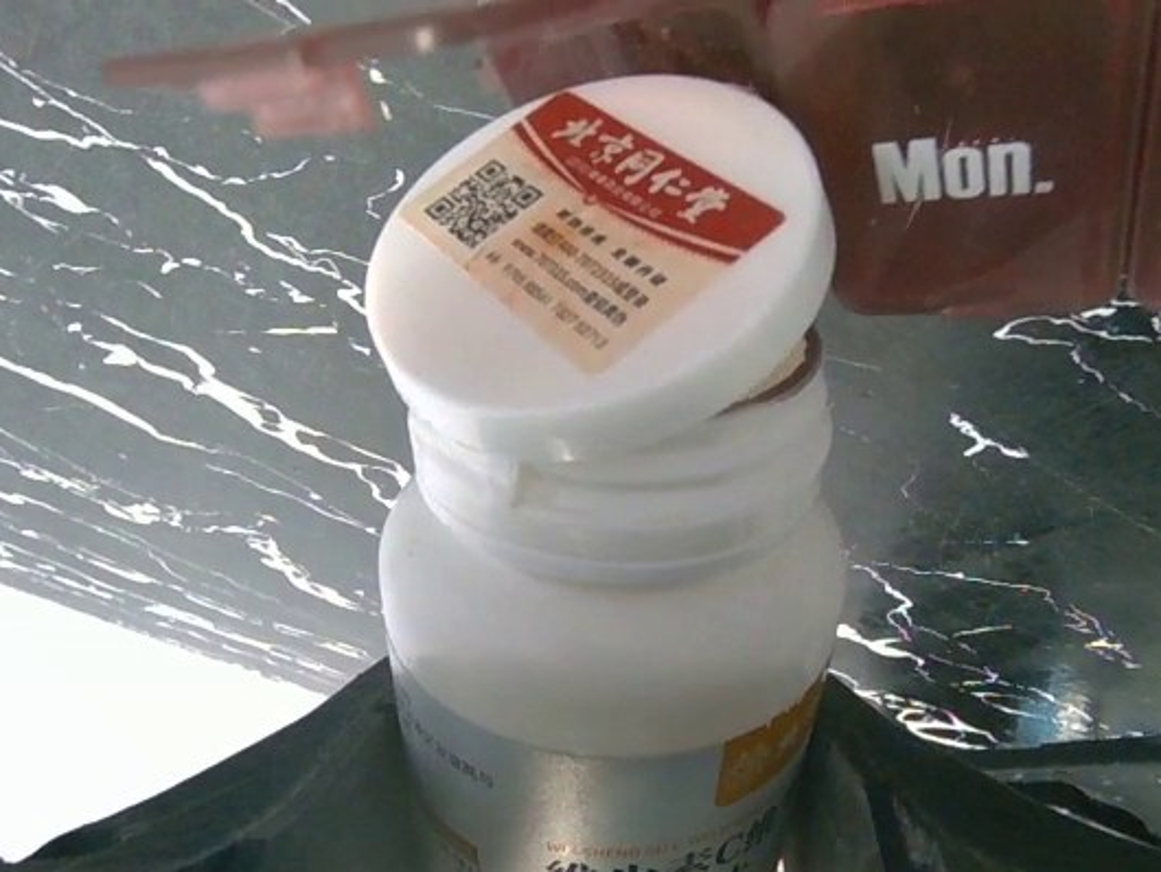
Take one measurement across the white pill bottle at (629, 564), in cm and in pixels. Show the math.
True size: about 4.6 cm
Endpoints: (380, 571), (842, 559)
Apparent size = sqrt((842 - 380)^2 + (571 - 559)^2) = 462 px
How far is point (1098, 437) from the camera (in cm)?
14.8
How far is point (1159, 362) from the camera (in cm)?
12.9
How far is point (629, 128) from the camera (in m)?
0.082
